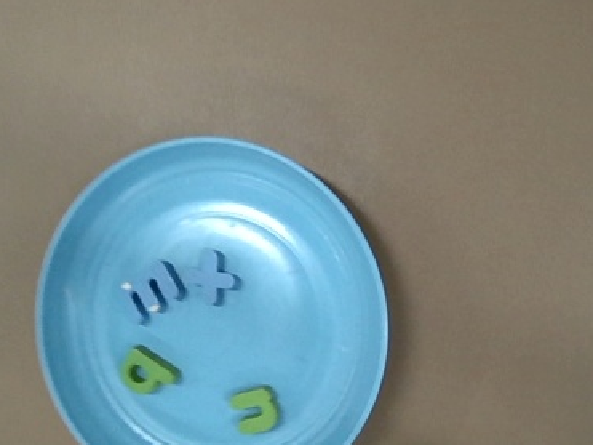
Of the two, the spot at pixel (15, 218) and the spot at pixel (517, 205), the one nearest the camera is the spot at pixel (517, 205).
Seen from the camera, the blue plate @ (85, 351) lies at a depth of 356 millimeters.
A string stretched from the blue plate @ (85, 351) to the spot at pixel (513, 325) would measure 239 millimeters.
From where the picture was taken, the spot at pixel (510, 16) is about 321 millimeters away.
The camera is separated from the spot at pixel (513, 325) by 316 millimeters.
